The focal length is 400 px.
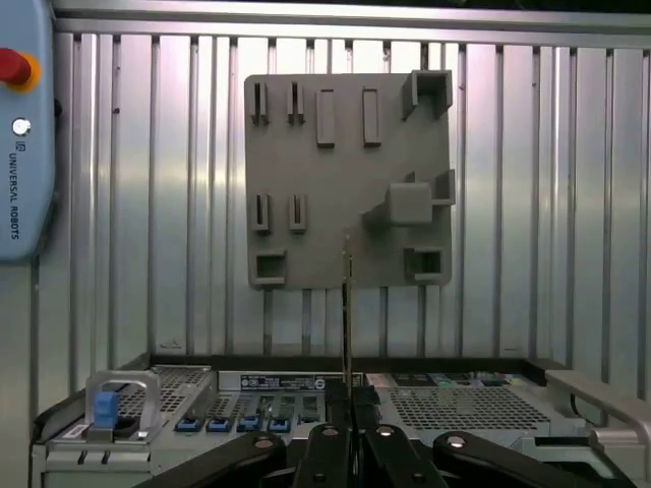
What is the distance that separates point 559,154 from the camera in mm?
422

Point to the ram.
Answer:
(347,295)

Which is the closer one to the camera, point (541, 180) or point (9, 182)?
point (9, 182)

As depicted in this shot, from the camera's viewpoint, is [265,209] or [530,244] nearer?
[265,209]

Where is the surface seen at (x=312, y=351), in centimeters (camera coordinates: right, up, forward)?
(-1.3, -10.5, 41.5)

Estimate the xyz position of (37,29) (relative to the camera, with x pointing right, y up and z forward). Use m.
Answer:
(-0.264, 0.201, 0.365)

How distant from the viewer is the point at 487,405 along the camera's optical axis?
1.053 feet

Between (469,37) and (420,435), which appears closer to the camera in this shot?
(420,435)

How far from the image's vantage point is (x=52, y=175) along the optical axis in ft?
1.230

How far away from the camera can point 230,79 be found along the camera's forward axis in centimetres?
41.6

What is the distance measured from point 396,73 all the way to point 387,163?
93 mm

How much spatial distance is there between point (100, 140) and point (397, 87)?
0.309 m

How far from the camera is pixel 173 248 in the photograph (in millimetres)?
413

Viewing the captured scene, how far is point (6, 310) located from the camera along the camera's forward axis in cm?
40.7

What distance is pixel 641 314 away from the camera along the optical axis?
0.421 m

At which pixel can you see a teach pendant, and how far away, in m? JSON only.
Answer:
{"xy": [21, 132], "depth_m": 0.367}

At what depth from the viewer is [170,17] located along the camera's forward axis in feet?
1.358

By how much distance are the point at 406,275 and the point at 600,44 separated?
322 mm

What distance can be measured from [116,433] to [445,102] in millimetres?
382
